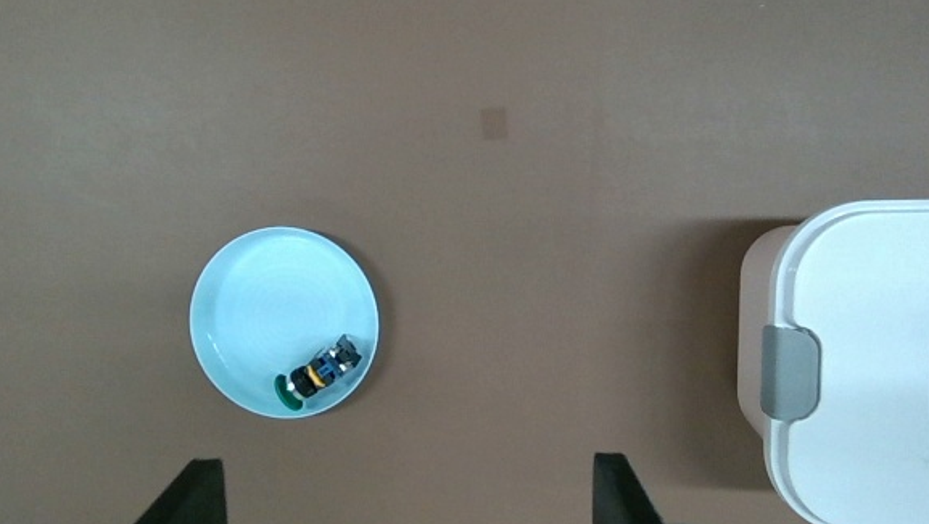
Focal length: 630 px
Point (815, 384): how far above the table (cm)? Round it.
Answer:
approximately 16 cm
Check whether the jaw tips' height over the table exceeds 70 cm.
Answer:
no
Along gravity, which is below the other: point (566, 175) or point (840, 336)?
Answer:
point (566, 175)
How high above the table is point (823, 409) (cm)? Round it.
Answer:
approximately 15 cm
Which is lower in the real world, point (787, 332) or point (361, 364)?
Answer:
point (361, 364)
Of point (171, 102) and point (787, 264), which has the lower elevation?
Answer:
point (171, 102)
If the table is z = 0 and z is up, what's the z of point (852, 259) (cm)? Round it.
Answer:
approximately 16 cm
